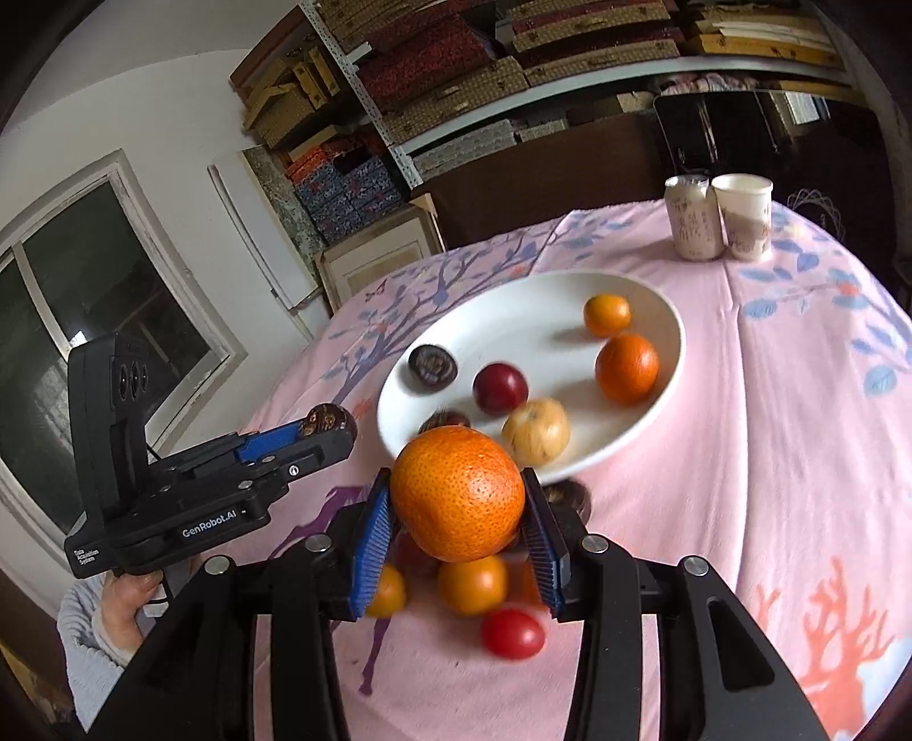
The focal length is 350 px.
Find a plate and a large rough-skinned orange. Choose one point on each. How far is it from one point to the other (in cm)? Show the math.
Plate: at (527, 322), depth ≈ 34.8 cm
Large rough-skinned orange: at (457, 492), depth ≈ 9.5 cm
Difference across the image ≈ 11.9 cm
Depth difference = 34.8 - 9.5 = 25.3 cm
Total distance = sqrt(difference across the image^2 + depth difference^2) = sqrt(11.9^2 + 25.3^2) = 28.0 cm
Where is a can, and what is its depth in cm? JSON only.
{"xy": [691, 204], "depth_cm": 27.0}
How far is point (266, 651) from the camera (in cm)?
18.1
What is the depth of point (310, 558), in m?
0.068
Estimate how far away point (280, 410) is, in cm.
46.7
